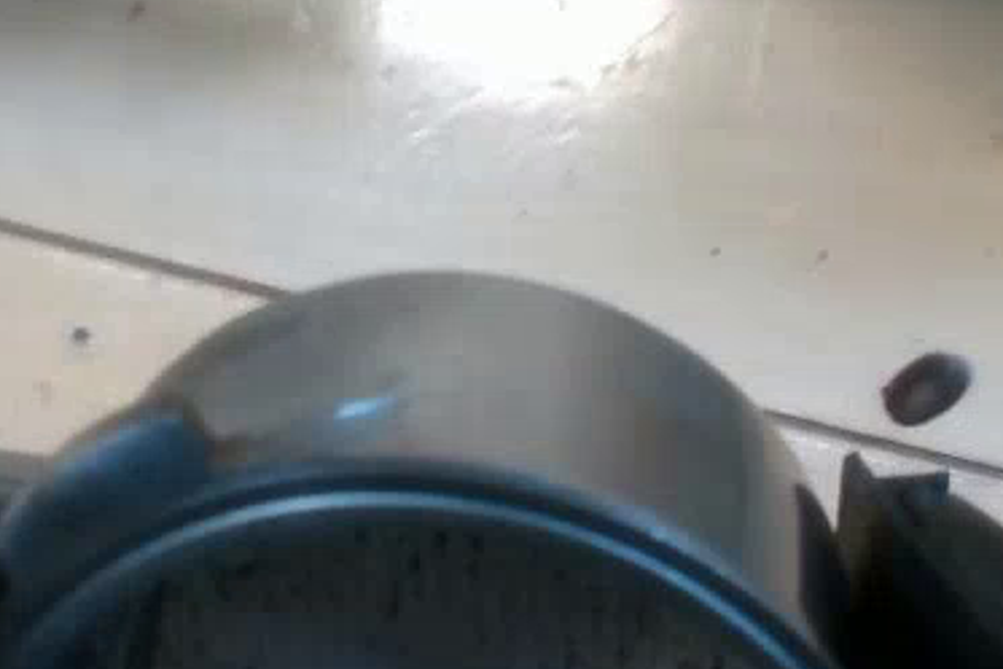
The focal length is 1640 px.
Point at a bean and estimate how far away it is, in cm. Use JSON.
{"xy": [923, 388], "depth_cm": 23.7}
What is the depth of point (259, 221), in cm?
26.4
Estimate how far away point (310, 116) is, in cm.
25.4
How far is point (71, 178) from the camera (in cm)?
27.3
